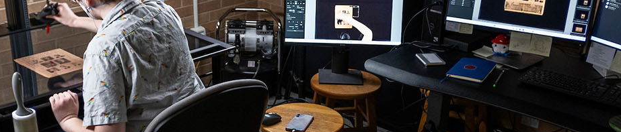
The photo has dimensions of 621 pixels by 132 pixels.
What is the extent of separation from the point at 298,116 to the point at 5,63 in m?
1.13

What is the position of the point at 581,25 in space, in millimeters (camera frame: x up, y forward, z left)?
(157, 2689, -1031)

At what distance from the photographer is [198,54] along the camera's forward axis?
3.03 metres

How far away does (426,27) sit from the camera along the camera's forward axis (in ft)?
11.1

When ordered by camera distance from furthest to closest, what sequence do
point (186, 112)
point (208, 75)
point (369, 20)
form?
1. point (208, 75)
2. point (369, 20)
3. point (186, 112)

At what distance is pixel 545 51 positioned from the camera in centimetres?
286

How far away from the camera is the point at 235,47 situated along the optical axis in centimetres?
339

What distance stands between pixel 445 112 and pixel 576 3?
667 millimetres

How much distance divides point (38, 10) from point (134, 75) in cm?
171

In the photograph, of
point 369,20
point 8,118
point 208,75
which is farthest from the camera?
point 208,75

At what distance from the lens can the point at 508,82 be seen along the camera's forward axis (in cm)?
266

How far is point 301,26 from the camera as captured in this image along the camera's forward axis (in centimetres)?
334

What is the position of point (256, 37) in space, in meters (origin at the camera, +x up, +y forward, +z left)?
(0.15, 3.81, 0.28)

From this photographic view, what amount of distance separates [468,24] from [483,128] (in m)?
0.62

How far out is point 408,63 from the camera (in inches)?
115

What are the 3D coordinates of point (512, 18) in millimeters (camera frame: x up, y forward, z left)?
(191, 2841, -806)

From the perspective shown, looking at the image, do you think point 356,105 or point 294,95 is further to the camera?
point 294,95

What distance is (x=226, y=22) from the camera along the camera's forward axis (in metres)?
3.99

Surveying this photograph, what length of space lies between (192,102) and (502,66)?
55.5 inches

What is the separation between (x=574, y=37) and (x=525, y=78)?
28cm

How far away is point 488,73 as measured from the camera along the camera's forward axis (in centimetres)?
272

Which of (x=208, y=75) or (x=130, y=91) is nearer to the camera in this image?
(x=130, y=91)

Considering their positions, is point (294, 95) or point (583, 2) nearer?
point (583, 2)
